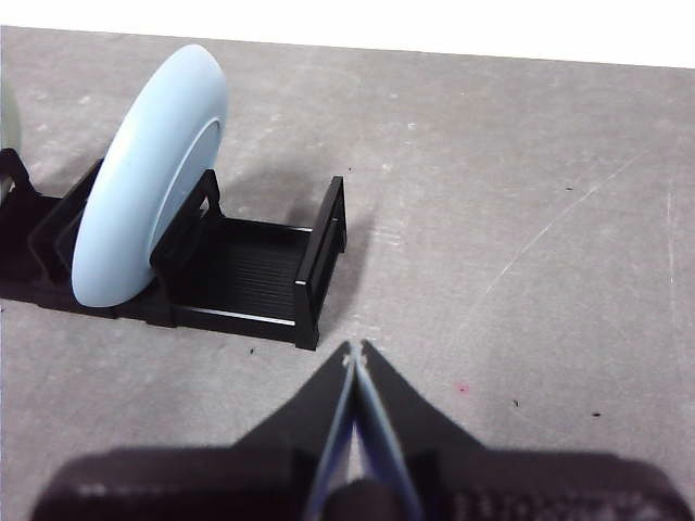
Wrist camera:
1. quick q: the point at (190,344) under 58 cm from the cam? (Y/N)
Y
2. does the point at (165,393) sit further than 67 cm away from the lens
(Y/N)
N
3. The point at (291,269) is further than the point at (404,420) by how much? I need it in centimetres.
33.8 cm
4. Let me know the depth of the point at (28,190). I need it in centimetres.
47.1 cm
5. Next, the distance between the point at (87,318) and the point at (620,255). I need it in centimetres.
45.6 cm
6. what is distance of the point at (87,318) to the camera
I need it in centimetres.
40.2 cm
